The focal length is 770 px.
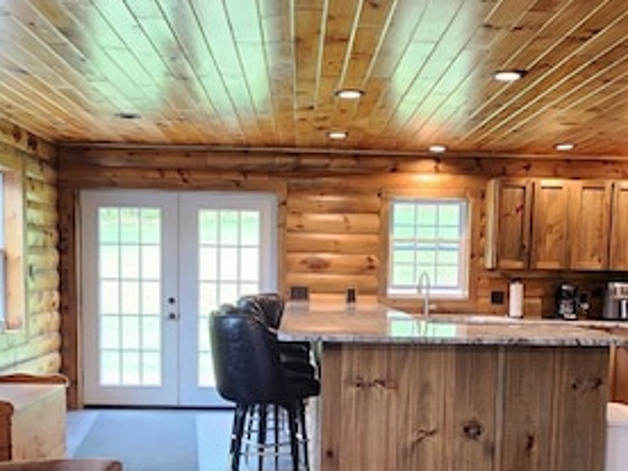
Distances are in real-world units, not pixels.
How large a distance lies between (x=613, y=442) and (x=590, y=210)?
344 centimetres

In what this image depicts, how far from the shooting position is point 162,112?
532 cm

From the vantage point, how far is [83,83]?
4.50 metres

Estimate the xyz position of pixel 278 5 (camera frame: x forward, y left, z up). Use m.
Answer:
(3.12, 0.13, 0.86)

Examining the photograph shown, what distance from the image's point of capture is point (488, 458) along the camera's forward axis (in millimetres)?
3447

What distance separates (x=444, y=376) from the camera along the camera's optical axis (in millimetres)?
3467

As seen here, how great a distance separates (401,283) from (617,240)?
6.17ft

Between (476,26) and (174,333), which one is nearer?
(476,26)

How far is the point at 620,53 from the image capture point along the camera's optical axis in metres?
3.69

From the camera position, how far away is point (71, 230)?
267 inches

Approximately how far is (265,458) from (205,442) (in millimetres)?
719

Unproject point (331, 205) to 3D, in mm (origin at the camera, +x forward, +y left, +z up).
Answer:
(6903, -153, 233)

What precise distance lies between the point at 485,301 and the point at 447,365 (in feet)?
11.6

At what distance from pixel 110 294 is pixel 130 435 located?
1.58 m

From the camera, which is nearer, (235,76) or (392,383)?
(392,383)

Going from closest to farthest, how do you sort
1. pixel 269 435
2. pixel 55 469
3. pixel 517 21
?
pixel 55 469, pixel 517 21, pixel 269 435

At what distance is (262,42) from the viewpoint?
360 cm

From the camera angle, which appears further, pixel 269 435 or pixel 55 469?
pixel 269 435

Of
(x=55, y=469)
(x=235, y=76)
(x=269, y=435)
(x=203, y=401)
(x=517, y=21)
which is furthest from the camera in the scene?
(x=203, y=401)

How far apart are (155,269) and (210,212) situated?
0.70 meters

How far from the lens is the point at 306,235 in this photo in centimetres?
689

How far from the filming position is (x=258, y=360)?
3.57m

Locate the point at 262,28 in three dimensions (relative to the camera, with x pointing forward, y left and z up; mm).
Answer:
(3406, 215, 851)
